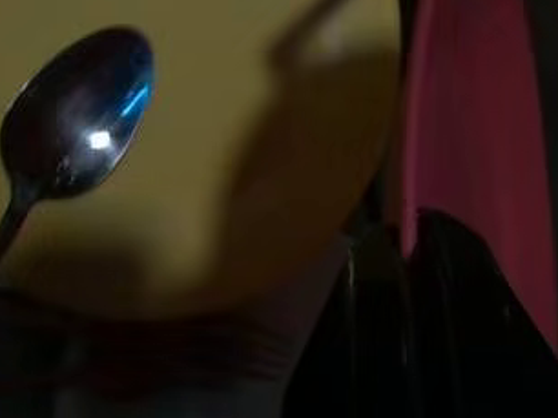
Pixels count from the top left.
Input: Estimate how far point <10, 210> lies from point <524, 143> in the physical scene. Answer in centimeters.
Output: 15.2
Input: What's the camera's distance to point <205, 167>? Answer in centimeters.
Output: 24.4
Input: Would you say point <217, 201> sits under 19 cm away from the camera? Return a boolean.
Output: false
